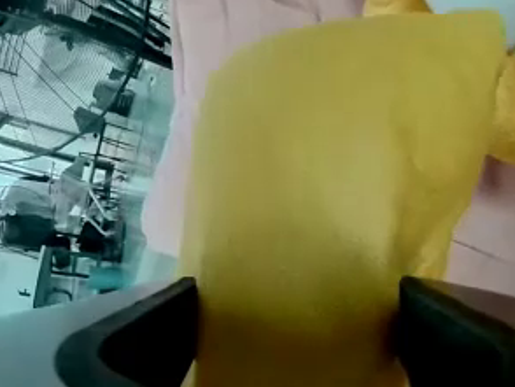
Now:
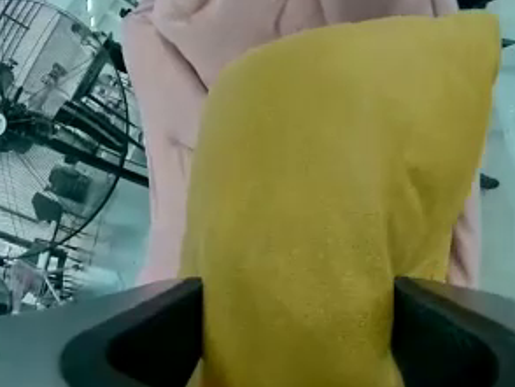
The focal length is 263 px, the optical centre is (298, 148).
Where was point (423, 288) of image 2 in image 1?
on the gripper
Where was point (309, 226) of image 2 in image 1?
moved
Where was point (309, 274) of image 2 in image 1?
moved
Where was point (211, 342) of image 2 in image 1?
on the gripper
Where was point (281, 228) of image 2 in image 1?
moved
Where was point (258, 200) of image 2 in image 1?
moved
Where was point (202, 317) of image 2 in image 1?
on the gripper
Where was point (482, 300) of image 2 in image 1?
on the gripper
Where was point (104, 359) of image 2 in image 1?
on the gripper
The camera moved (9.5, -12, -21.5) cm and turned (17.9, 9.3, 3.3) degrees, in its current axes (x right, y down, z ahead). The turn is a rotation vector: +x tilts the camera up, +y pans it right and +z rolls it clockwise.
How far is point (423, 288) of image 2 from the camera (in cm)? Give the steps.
Match in image 1: it moves with the camera, so can't triangulate
Depth ≈ 7.2 cm
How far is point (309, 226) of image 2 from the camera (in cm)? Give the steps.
Match in image 1: it moved, so can't triangulate
Depth ≈ 7.9 cm
